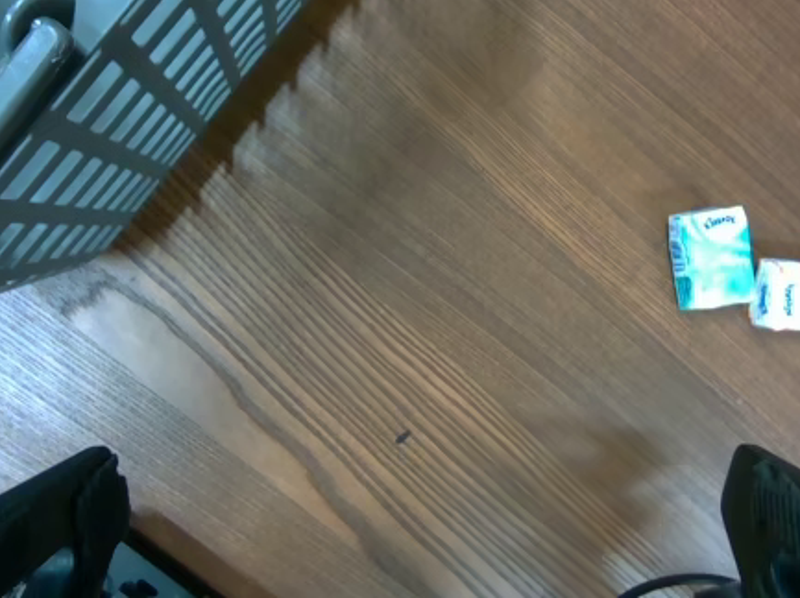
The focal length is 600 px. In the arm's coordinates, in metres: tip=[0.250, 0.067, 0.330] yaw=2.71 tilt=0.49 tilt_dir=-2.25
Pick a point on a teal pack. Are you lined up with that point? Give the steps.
Teal pack: at (710, 244)
Going straight down, the gripper lands at: (364, 320)
Offset right in the image ≈ 0.251 m
Offset up in the image ≈ 0.056 m
Image right, in the arm's axes = (cos(yaw), sin(yaw)) = (cos(2.71), sin(2.71)) = (-0.908, 0.418)
Image up, in the arm's axes = (-sin(yaw), cos(yaw)) = (-0.418, -0.908)
Move = offset right × image right + offset up × image up = 0.251 × (-0.908, 0.418) + 0.056 × (-0.418, -0.908) = (-0.251, 0.054) m
New position = tip + move = (0.250, 0.067) + (-0.251, 0.054) = (-0.001, 0.121) m
Distance to move = √((-0.251)² + 0.054²) = 0.257 m
Lined up (within 0.02 m)? 0.257 ≥ 0.02, so no
